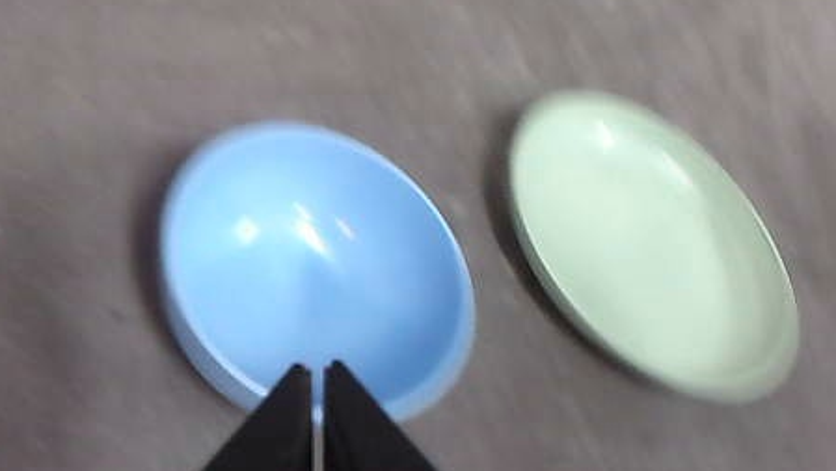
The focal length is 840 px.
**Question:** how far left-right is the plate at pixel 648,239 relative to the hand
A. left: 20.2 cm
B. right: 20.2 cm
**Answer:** B. right: 20.2 cm

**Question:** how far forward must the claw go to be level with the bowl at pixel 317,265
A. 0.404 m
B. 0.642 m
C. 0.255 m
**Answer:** C. 0.255 m

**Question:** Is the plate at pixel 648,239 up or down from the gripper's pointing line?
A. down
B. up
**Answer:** A. down

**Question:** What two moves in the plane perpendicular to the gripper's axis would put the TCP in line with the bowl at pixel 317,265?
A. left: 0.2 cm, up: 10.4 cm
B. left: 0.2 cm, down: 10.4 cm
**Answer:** B. left: 0.2 cm, down: 10.4 cm

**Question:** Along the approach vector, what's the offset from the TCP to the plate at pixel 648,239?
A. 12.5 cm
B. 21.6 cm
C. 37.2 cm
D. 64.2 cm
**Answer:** C. 37.2 cm

